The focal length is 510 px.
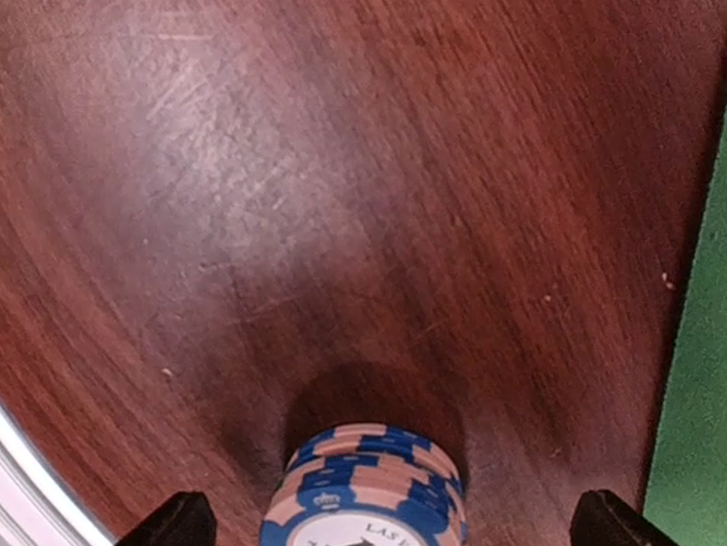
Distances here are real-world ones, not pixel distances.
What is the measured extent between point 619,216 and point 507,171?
0.022 m

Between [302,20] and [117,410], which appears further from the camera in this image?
[117,410]

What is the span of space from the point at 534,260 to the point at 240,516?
92 millimetres

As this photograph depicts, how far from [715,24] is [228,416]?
12.4 cm

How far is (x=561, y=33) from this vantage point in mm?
73

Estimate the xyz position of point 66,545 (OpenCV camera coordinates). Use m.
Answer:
(-0.098, 0.089, 0.131)

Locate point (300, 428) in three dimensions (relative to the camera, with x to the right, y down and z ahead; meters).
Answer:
(-0.013, 0.033, 0.103)

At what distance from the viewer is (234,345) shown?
98mm

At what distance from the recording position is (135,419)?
108mm

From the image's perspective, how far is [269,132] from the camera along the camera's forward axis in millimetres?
84

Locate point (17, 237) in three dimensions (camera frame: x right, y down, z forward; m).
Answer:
(-0.078, -0.007, 0.097)

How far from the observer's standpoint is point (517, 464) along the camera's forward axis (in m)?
0.101

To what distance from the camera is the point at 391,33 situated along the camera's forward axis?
7.6 cm

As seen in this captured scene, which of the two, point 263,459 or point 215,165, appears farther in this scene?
point 263,459

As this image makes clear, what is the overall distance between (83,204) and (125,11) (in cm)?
3.9

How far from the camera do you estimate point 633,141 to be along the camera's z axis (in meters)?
0.077

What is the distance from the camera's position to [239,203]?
3.48 inches

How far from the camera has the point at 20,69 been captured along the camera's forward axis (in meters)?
0.084

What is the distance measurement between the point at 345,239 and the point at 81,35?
0.066m
